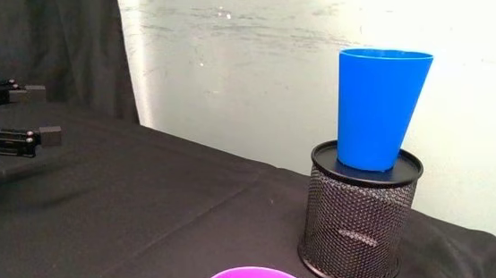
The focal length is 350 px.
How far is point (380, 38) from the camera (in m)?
0.63
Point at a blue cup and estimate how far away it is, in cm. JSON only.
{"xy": [381, 81], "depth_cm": 22.9}
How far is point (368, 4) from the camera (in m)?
0.62
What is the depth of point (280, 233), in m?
0.35
